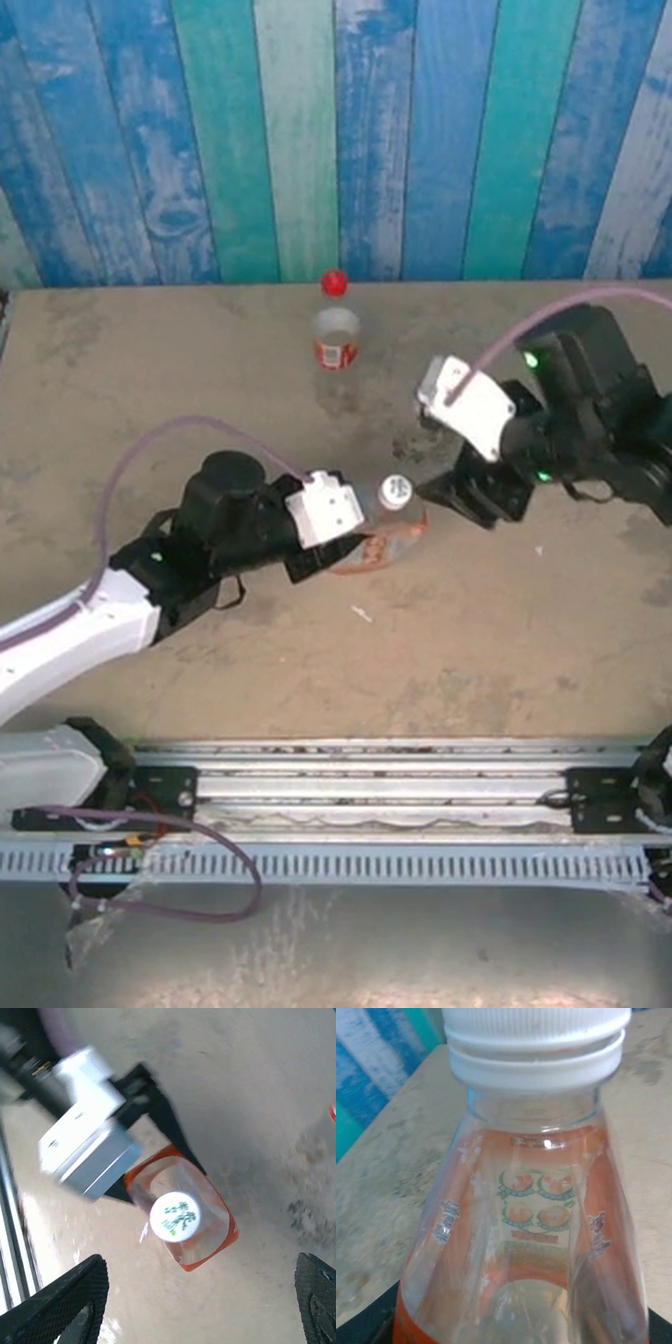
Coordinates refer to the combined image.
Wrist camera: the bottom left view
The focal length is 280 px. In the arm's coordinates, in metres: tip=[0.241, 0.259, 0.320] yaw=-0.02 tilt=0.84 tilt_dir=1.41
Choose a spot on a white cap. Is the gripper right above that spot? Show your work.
White cap: pixel (174, 1216)
Spot straight below the gripper: (169, 1271)
Error right in the picture ≈ -0.008 m
Error up in the picture ≈ 0.029 m
Picture right, in the arm's axes = (cos(yaw), sin(yaw)) = (cos(-0.02), sin(-0.02)) = (1.000, -0.020)
Picture up, in the arm's axes = (-sin(yaw), cos(yaw)) = (0.020, 1.000)
Move = error right · picture right + error up · picture up = -0.008 · (1.000, -0.020) + 0.029 · (0.020, 1.000) = (-0.007, 0.029) m
Goal = tip + move = (0.241, 0.259) + (-0.007, 0.029) = (0.234, 0.288) m
Length of the move = √((-0.007)² + 0.029²) = 0.030 m
Lined up (within 0.02 m)? 0.030 ≥ 0.02, so no
